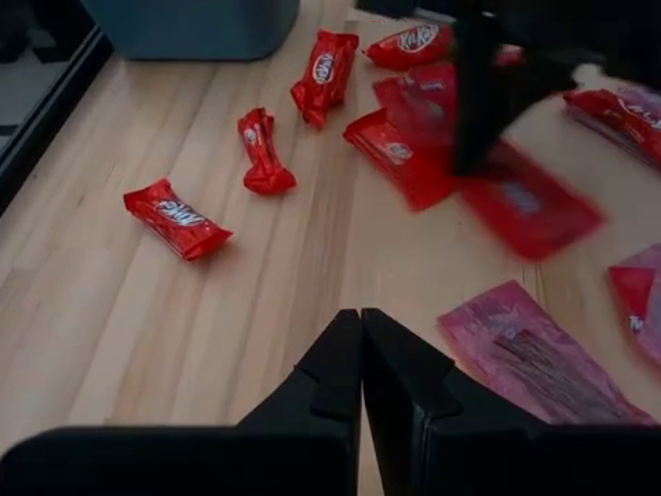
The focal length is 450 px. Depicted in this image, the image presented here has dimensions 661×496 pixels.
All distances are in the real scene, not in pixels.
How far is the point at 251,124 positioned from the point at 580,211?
229 millimetres

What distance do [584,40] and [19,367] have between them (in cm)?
34.4

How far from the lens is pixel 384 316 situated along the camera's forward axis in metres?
0.100

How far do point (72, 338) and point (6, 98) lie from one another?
7.705 feet

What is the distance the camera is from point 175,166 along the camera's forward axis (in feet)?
1.131

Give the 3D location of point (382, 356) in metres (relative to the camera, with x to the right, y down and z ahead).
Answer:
(0.009, 0.019, 0.080)

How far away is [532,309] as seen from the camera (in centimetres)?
24.0

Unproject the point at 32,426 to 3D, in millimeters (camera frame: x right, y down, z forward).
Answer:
(-164, 98, 235)

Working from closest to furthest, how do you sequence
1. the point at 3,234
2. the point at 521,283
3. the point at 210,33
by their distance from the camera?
the point at 521,283
the point at 3,234
the point at 210,33

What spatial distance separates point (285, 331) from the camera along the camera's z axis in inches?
9.90

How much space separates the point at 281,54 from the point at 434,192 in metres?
0.220

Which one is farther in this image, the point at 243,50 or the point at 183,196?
the point at 243,50

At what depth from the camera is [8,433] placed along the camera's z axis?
0.771ft

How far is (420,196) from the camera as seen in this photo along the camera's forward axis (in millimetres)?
296

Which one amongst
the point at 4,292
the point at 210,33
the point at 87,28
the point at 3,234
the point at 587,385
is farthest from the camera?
the point at 87,28

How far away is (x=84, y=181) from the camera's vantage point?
34.9 centimetres

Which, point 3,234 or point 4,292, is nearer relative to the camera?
point 4,292

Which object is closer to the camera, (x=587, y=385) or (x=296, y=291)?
(x=587, y=385)

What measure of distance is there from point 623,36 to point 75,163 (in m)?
0.379

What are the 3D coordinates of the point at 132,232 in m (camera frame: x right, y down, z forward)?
(-0.140, -0.011, 0.310)

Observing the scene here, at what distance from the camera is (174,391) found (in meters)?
0.238

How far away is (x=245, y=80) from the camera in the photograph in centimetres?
40.0

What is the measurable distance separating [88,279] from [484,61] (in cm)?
27.5
